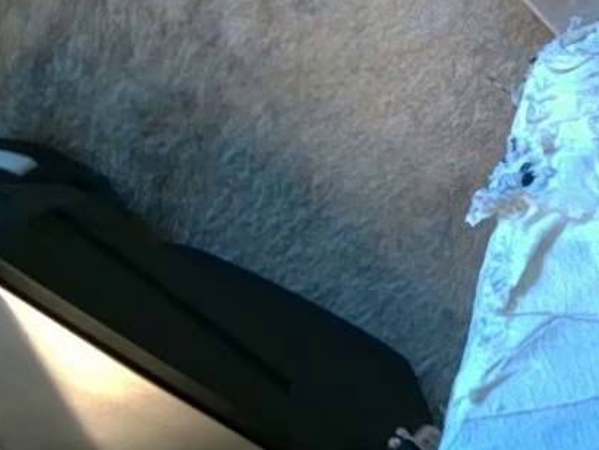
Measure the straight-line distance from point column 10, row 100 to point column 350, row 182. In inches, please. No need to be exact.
As the crow flies, point column 10, row 100 to point column 350, row 182 is 8 in.
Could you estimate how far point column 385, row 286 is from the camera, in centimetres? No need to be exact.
From the viewpoint of this photo, point column 385, row 286 is 62 cm away.
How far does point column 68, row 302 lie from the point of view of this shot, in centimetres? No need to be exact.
The camera sees point column 68, row 302 at a depth of 39 cm.
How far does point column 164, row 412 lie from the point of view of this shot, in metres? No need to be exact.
Point column 164, row 412 has a depth from the camera of 0.40 m.
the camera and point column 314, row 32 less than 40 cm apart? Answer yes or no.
No.
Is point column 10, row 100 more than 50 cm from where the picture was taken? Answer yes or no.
Yes.
